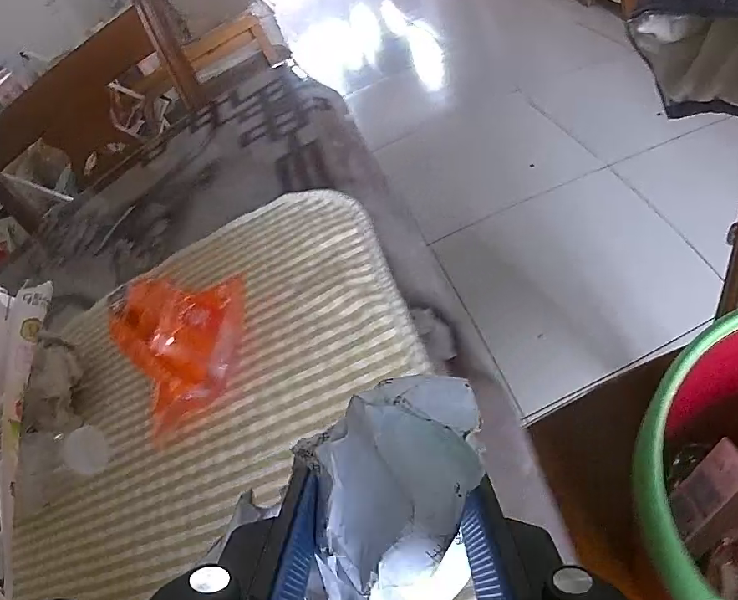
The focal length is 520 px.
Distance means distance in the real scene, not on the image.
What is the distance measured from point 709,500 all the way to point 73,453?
0.475 m

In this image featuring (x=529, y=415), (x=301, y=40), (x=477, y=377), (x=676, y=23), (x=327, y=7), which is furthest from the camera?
(x=327, y=7)

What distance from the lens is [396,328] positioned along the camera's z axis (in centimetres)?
28.8

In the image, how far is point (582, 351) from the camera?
41.15 inches

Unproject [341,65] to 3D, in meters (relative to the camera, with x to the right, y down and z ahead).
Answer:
(-0.153, -1.244, 2.526)

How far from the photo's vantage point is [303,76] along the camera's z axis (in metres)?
0.606

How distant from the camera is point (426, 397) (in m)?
0.110

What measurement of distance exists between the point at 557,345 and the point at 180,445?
945 millimetres

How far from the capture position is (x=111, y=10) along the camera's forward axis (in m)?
2.778

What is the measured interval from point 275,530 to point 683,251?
1297 mm

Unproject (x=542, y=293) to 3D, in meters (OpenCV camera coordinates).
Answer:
(0.413, -0.021, 1.179)

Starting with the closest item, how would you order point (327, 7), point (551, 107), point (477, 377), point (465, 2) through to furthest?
point (477, 377) → point (551, 107) → point (465, 2) → point (327, 7)

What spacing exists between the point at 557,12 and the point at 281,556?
2.727m

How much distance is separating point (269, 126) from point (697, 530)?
22.43 inches

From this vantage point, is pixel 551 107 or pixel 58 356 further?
pixel 551 107

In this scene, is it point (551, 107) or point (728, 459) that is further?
point (551, 107)

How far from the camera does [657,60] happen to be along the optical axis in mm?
472

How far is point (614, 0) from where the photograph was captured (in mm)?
1910

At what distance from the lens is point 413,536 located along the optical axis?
95 millimetres

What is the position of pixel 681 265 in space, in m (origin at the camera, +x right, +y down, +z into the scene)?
(0.752, -0.102, 1.080)

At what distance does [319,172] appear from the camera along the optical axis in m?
0.430

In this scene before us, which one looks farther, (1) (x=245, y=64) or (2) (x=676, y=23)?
(1) (x=245, y=64)

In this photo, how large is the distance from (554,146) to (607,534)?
1.335 m
